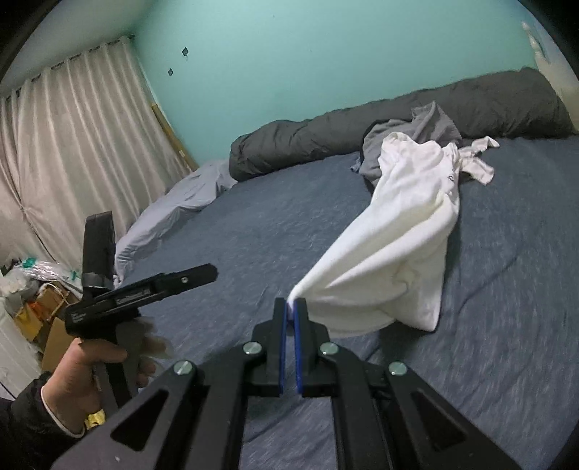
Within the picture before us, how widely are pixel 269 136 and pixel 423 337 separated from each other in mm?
1109

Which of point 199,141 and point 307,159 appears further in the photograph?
point 199,141

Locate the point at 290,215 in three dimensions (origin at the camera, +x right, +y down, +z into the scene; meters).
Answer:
(0.006, -0.091, 0.629)

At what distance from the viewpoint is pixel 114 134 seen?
123.5 cm

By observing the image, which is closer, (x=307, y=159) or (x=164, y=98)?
(x=307, y=159)

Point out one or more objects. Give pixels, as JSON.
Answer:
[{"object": "white shirt", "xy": [405, 231]}]

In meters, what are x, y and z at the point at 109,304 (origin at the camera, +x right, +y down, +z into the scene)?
(-0.141, 0.045, 0.129)

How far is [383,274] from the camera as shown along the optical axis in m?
0.16

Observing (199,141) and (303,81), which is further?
(199,141)

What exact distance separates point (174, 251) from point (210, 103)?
125.1 cm

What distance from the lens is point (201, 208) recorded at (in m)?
1.15

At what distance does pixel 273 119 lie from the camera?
4.150ft

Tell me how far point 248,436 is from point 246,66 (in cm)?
165.1

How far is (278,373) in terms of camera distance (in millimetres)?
71

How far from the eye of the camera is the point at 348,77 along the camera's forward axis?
0.88m

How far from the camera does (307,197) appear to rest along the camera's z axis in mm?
685

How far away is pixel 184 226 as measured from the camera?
102.7 centimetres

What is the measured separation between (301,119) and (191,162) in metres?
1.17
